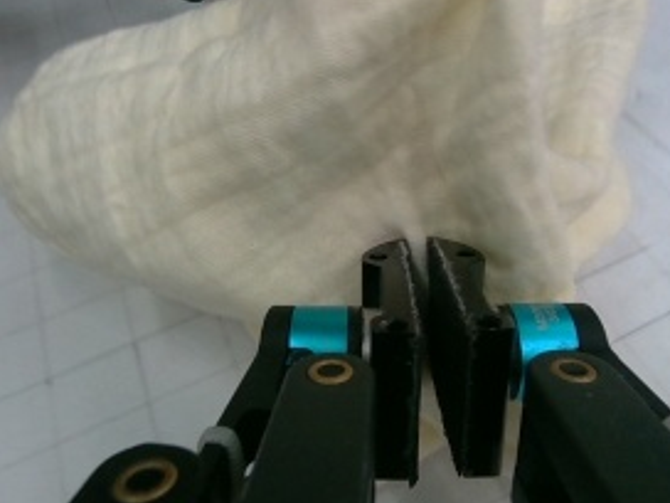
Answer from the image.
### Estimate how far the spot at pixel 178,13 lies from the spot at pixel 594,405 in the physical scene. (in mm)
245 millimetres.

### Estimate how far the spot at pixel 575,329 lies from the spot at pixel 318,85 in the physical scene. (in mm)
62 millimetres.

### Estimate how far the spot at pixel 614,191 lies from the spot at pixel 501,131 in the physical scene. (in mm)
66 millimetres.

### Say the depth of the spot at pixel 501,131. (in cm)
10.0 centimetres.

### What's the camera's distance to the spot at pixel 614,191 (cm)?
14.6 centimetres.

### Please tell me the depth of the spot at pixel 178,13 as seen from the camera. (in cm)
24.6 centimetres.

